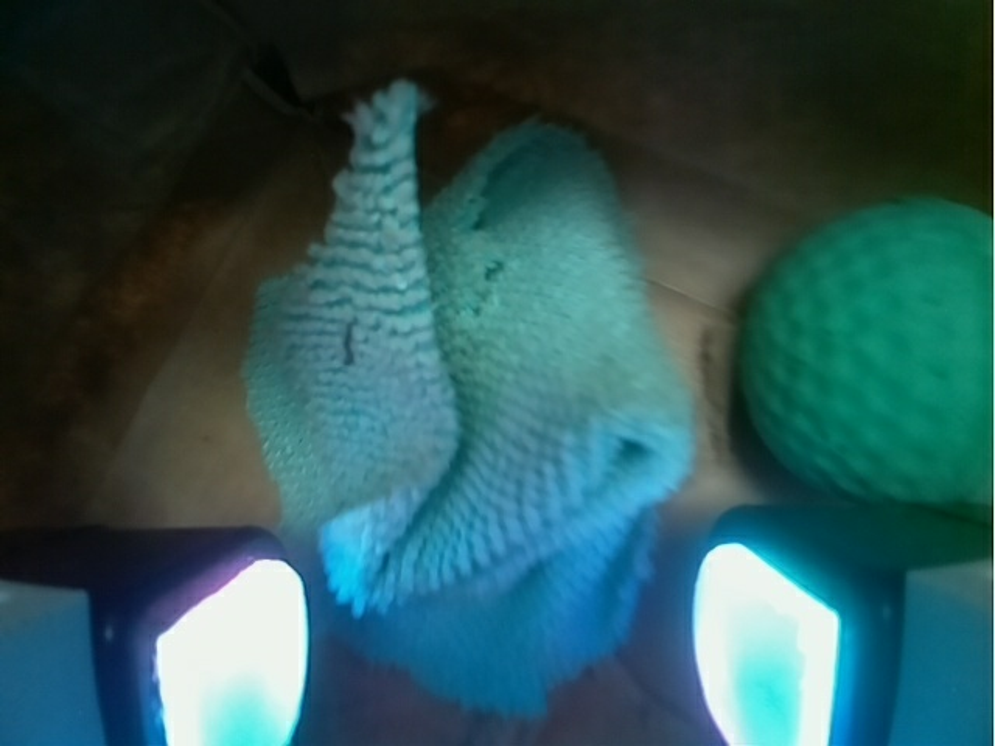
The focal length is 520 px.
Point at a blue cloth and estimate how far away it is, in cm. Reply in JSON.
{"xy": [474, 404], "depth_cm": 6.0}
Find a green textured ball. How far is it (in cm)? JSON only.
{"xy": [871, 350], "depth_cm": 5.6}
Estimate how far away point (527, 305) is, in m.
0.06
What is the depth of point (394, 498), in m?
0.06
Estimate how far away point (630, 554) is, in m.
0.07
